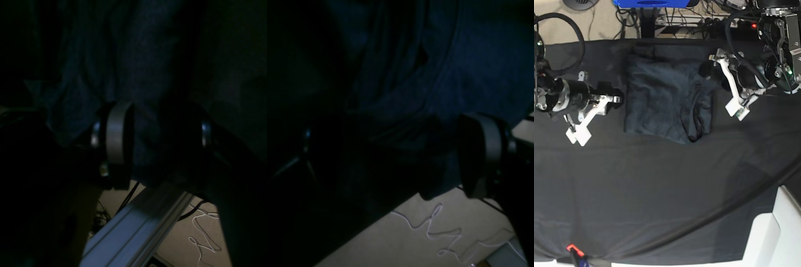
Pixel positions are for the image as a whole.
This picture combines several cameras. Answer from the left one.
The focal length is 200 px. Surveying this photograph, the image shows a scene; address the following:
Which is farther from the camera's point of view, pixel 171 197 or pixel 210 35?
pixel 171 197

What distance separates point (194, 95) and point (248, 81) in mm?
45

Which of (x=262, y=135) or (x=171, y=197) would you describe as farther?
(x=171, y=197)

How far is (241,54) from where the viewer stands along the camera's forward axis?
14.0 centimetres

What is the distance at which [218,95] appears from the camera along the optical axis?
16.1 cm

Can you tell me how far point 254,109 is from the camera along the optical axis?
0.147 m

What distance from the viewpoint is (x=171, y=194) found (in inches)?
12.87

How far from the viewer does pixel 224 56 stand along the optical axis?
0.483 ft

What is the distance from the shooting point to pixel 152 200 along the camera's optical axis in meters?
0.316

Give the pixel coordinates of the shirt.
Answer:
(141,93)

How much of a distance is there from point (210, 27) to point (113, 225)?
261mm

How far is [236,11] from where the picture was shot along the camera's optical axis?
13.3 centimetres

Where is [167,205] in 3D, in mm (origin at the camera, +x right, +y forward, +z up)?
(54, 310, -112)

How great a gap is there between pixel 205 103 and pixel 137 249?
0.202m

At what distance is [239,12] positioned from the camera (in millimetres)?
132

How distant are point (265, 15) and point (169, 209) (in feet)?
0.883

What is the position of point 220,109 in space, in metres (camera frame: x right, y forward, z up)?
(0.073, 0.163, 0.020)
